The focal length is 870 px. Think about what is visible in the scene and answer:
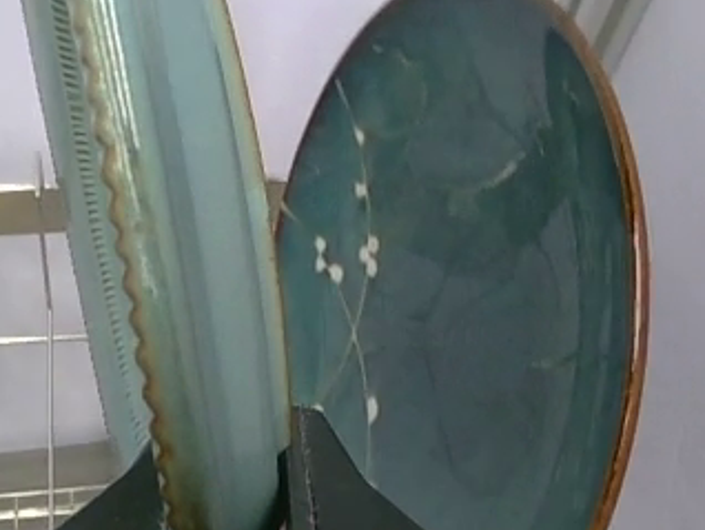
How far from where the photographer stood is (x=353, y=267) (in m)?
0.319

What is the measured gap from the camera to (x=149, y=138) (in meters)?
0.080

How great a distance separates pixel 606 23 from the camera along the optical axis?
1.498 feet

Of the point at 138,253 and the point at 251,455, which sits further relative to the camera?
the point at 251,455

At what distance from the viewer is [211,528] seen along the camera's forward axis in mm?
87

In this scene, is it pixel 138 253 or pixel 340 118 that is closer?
pixel 138 253

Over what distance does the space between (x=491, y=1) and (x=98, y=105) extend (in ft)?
0.553

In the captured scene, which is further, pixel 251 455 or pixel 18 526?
pixel 18 526

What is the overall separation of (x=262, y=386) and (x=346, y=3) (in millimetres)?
349

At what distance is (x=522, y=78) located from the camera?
0.724ft

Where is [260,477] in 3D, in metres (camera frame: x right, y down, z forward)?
(-0.012, 0.028, 0.111)

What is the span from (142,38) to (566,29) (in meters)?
0.143

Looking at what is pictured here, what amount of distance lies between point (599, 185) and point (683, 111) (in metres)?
0.264

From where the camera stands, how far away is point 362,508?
9.4cm

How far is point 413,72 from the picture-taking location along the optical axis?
0.270m

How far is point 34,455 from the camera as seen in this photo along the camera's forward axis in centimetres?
64.9

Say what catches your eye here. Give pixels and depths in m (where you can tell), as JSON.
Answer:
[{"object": "dark teal flecked plate", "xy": [466, 276]}, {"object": "upright pale grey-green round plate", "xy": [145, 120], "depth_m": 0.080}]

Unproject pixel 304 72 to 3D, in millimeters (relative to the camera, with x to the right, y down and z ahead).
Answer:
(-25, -99, 454)
